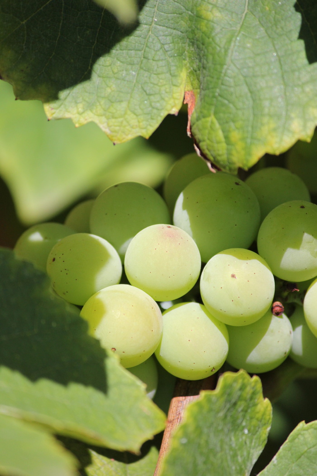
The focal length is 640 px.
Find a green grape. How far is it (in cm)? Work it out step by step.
Position in the image: (218, 213)
Edges: (177, 198), (258, 229)
Size in the image = √((258 - 177)² + (229 - 198)²) = 87 px
True size ≈ 1.5 cm
Distance = focal length · true size / size in the image = 640 · 1.5 / 87 = 11.0 cm
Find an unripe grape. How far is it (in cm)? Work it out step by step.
Position in the image: (125, 322)
Edges: (97, 293), (152, 352)
Size in the image = √((152 - 97)² + (352 - 293)²) = 81 px
True size ≈ 1.3 cm
Distance = focal length · true size / size in the image = 640 · 1.3 / 81 = 10.3 cm
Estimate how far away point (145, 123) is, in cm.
11.8
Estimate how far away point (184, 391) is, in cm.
11.2
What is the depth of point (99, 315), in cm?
10.3
